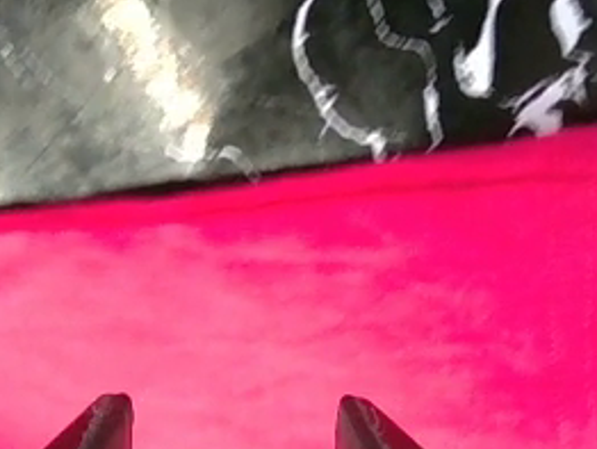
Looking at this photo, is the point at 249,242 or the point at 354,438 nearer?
the point at 354,438

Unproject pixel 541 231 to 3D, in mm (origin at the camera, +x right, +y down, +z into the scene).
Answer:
(45, 2, 168)

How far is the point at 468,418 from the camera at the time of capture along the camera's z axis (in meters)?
0.194

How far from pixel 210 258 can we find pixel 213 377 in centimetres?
3.1

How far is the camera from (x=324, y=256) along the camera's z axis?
17.6 cm

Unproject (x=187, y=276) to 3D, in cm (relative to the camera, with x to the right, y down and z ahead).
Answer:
(-2.3, 1.1, 18.3)

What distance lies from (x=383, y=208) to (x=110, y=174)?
5.3 cm

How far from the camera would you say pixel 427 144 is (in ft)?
0.532

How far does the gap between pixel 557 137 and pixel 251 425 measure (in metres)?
0.093

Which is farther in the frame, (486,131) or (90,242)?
(90,242)

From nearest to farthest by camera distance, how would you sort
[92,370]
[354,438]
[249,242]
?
[354,438] → [249,242] → [92,370]

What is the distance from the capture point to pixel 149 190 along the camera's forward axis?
17.3 centimetres

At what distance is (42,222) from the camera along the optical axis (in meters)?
0.180

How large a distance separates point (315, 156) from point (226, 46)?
26 millimetres

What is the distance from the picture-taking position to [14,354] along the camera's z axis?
0.199 meters

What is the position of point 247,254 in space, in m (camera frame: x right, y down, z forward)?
(-0.010, 0.006, 0.178)

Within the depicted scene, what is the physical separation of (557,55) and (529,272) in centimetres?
4.3

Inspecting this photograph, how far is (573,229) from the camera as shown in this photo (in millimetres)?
167

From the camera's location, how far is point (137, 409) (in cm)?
20.3

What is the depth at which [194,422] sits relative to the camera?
20.3 cm

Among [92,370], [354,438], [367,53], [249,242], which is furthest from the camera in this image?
[92,370]

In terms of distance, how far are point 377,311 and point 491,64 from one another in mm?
55
